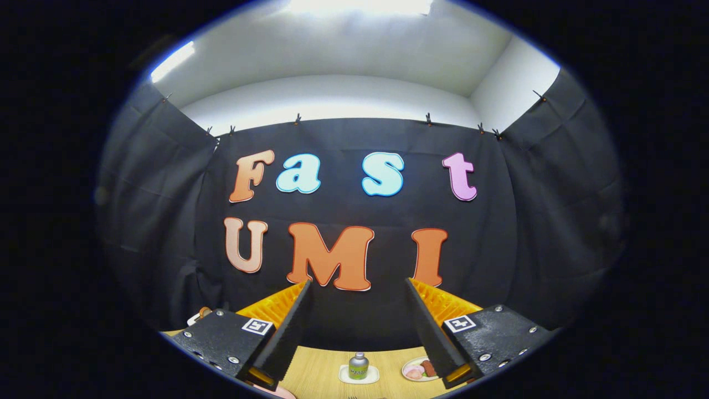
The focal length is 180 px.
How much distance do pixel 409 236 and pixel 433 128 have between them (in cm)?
74.9

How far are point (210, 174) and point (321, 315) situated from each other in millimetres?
1127

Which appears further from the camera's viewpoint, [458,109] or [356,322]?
[458,109]

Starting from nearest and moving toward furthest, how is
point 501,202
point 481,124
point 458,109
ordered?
point 501,202 → point 481,124 → point 458,109

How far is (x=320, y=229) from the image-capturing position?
726 millimetres

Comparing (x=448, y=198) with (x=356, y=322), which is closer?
(x=356, y=322)

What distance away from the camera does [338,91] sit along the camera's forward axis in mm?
1512

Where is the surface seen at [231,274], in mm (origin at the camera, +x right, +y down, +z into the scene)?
(-680, 410, 729)

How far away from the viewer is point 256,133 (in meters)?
0.970

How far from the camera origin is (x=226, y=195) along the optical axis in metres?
0.834

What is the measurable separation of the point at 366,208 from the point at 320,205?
193mm

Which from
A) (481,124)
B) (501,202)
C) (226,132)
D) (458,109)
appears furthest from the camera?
(458,109)

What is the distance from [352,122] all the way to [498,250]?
1.089m

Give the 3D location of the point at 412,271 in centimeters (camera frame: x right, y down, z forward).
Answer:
(21.3, 29.6, 66.1)

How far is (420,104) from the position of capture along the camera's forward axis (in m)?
1.521

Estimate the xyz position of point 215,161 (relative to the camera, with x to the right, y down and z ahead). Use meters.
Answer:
(-0.957, -0.348, 0.892)

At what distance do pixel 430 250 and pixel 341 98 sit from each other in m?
1.704

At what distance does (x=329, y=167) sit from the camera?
0.819 m

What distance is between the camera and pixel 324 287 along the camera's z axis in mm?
672

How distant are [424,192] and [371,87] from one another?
164.9 cm

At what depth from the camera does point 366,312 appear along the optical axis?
633 millimetres

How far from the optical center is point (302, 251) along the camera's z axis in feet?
2.334

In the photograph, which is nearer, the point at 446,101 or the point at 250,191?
the point at 250,191
